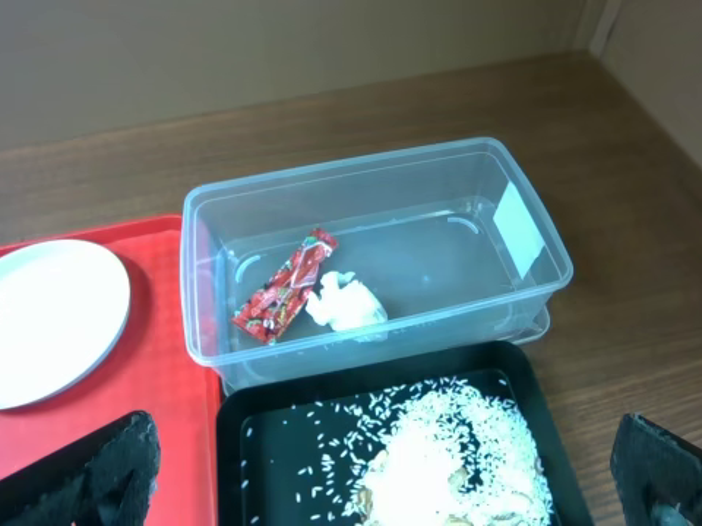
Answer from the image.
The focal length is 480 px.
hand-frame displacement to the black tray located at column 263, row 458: 10 cm to the left; 25 cm down; 22 cm forward
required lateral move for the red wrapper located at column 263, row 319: Left
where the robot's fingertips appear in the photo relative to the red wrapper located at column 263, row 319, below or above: Below
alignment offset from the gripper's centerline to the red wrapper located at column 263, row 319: 12 cm to the left; 17 cm down
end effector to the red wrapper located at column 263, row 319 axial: 32 cm
